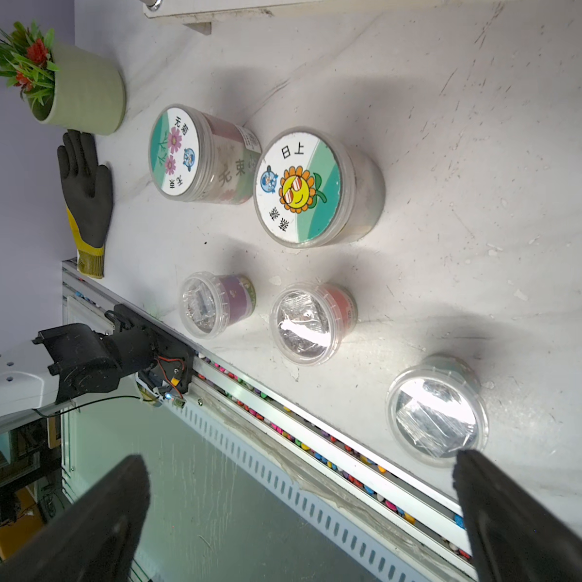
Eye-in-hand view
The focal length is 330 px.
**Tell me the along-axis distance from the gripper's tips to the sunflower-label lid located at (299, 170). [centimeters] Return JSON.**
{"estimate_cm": 18.9}

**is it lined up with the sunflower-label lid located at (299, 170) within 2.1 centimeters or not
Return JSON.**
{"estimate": false}

